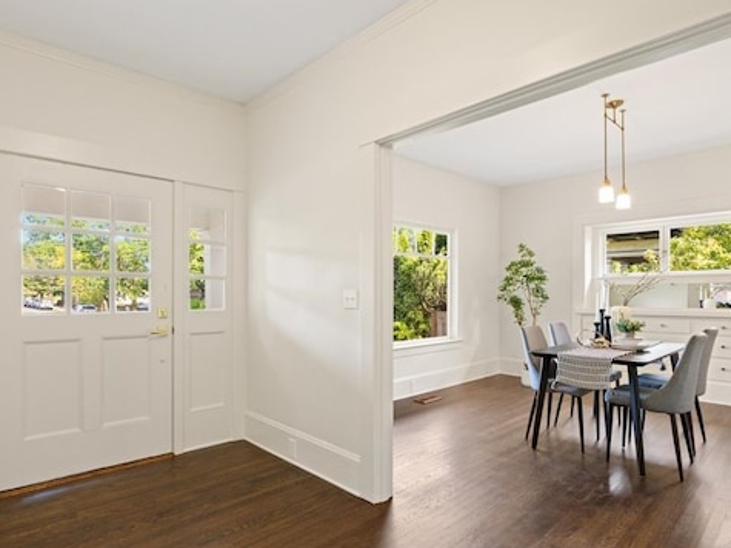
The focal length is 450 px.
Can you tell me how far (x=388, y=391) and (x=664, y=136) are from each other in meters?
3.98

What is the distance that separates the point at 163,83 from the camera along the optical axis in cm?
327

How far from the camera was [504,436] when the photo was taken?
3.78 metres

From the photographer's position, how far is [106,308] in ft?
9.83

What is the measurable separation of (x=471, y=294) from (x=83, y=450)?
15.9 ft

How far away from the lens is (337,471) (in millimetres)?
2802

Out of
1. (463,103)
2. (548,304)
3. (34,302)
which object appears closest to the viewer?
(463,103)

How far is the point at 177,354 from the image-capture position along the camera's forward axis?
3290 millimetres

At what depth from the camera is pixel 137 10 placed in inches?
96.5

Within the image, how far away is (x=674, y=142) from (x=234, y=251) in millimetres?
4552

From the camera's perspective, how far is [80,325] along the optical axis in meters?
2.87

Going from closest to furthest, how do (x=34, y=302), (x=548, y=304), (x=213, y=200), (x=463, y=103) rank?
(x=463, y=103), (x=34, y=302), (x=213, y=200), (x=548, y=304)

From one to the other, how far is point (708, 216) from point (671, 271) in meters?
0.69

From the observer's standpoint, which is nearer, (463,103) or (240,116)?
(463,103)

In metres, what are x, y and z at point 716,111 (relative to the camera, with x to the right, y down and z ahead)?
(2.96, -1.37, 4.02)

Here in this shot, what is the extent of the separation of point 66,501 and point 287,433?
1376 mm

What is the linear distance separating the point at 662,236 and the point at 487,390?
2723 mm

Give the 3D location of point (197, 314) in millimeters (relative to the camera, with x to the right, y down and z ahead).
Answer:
(-1309, 319, 3419)

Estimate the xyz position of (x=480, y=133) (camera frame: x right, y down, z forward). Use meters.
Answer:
(1.11, -1.36, 4.48)

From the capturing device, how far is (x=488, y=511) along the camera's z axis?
249 cm

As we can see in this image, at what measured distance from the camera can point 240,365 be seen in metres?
3.62

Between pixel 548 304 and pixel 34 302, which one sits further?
pixel 548 304

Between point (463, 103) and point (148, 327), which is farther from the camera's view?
point (148, 327)
